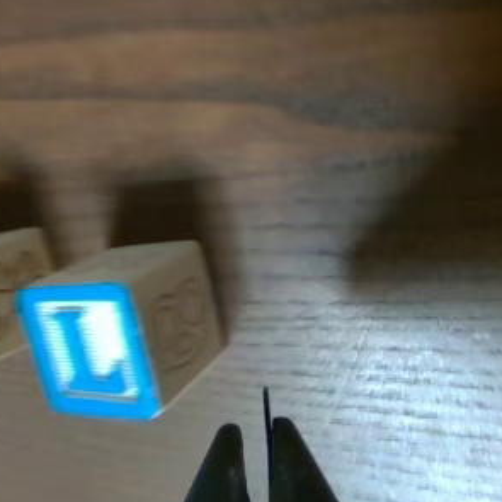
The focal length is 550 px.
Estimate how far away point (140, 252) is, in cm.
13.0
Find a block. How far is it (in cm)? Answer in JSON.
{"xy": [119, 313], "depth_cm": 10.8}
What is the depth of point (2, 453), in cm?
19.4
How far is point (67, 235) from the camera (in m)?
0.149
